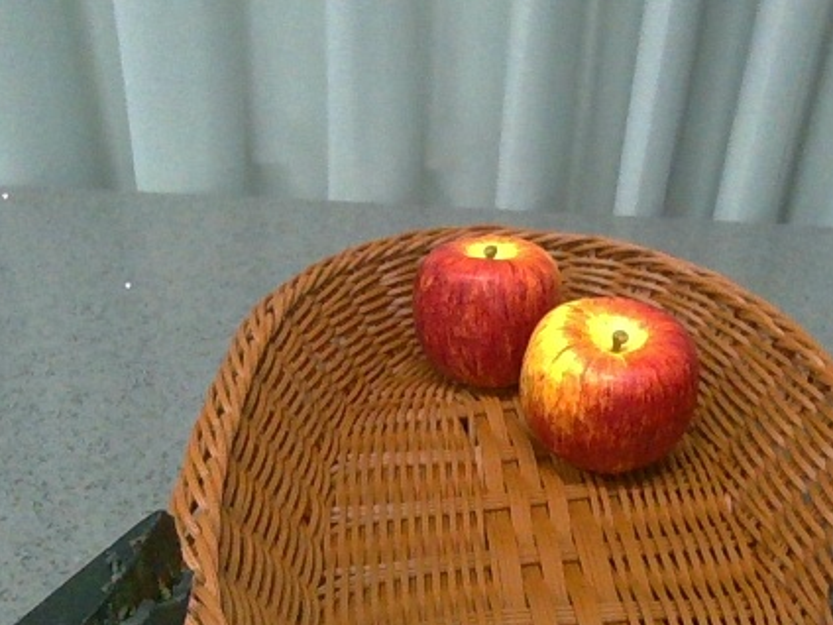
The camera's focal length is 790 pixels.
Prompt: Which half of the photo could you skip when looking for the apple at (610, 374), right or left?
Response: left

Prompt: Sliding the apple straight sideways out of the frame, which way is the shorter trip, left or right?
Response: right

